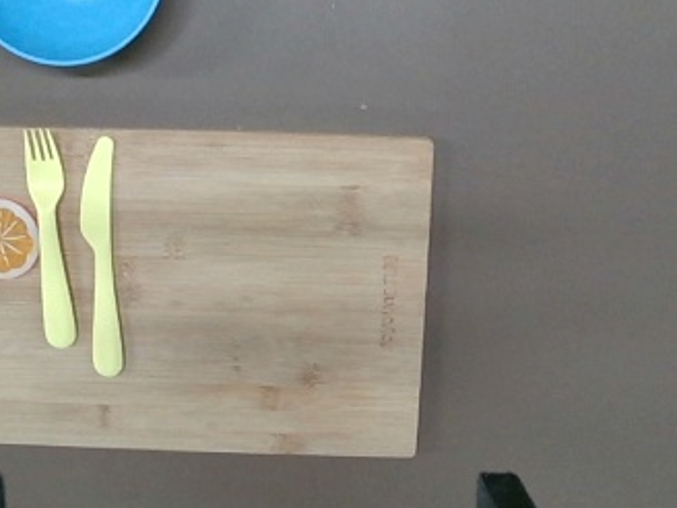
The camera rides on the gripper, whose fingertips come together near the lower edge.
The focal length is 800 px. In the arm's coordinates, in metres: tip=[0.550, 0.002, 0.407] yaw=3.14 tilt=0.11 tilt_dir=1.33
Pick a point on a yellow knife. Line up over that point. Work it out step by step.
Yellow knife: pixel (95, 191)
Where the gripper would land: (294, 163)
Gap right in the picture ≈ -0.140 m
Gap up in the picture ≈ -0.016 m
Picture right, in the arm's axes = (cos(yaw), sin(yaw)) = (cos(3.14), sin(3.14)) = (-1.000, 0.002)
Picture up, in the arm's axes = (-sin(yaw), cos(yaw)) = (-0.002, -1.000)
Move = gap right × picture right + gap up × picture up = -0.140 × (-1.000, 0.002) + (-0.016) × (-0.002, -1.000) = (0.140, 0.016) m
New position = tip + move = (0.550, 0.002) + (0.140, 0.016) = (0.690, 0.018) m
Distance to move = √(0.140² + 0.016²) = 0.141 m
Lined up already (within 0.02 m)? 0.141 ≥ 0.02, so no
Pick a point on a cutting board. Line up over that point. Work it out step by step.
Cutting board: pixel (271, 252)
Where the gripper would land: (294, 163)
Gap right in the picture ≈ -0.018 m
Gap up in the picture ≈ -0.064 m
Picture right, in the arm's axes = (cos(yaw), sin(yaw)) = (cos(3.14), sin(3.14)) = (-1.000, 0.002)
Picture up, in the arm's axes = (-sin(yaw), cos(yaw)) = (-0.002, -1.000)
Move = gap right × picture right + gap up × picture up = -0.018 × (-1.000, 0.002) + (-0.064) × (-0.002, -1.000) = (0.018, 0.064) m
New position = tip + move = (0.550, 0.002) + (0.018, 0.064) = (0.568, 0.066) m
Distance to move = √(0.018² + 0.064²) = 0.066 m
Lined up already (within 0.02 m)? 0.066 ≥ 0.02, so no
